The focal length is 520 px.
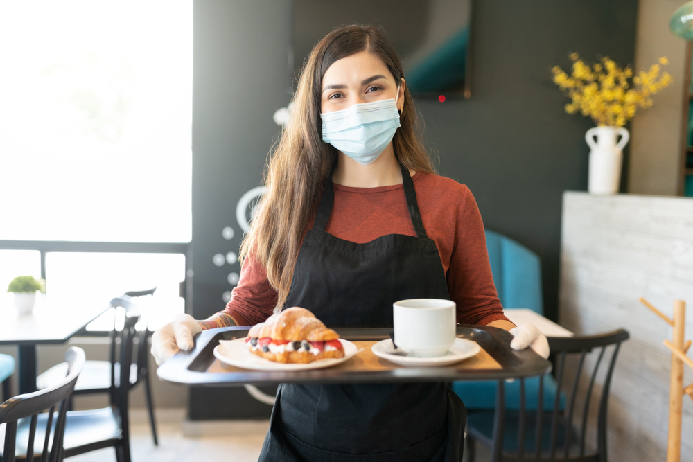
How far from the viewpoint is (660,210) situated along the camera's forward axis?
2.12 metres

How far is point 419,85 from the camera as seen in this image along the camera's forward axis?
2.91m

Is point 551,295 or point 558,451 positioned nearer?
point 558,451

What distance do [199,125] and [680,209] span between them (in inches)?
93.5

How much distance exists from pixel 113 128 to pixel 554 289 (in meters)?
2.82

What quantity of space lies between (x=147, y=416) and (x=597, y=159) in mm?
3051

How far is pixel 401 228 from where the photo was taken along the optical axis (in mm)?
1158

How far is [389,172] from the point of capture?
125 centimetres

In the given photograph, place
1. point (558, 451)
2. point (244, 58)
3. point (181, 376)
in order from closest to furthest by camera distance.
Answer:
1. point (181, 376)
2. point (558, 451)
3. point (244, 58)

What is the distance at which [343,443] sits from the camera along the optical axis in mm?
1053

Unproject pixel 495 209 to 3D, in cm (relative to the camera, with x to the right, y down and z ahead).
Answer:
(88, -13, 305)

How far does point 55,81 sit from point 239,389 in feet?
7.13

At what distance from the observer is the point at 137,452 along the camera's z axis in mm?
2822

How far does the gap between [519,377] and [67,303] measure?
2.48 m

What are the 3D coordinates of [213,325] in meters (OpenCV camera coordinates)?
(-0.27, 0.19, 1.06)

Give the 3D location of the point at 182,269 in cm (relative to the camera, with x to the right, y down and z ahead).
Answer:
(-103, 24, 326)

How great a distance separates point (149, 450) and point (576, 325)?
2.45 m

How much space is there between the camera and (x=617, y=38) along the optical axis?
2.95 metres

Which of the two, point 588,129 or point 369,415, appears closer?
point 369,415

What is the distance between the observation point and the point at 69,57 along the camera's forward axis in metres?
3.13

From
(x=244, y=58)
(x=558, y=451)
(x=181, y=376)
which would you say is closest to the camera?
(x=181, y=376)

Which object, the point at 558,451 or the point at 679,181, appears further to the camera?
the point at 679,181

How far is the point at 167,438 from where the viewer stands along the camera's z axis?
299 centimetres
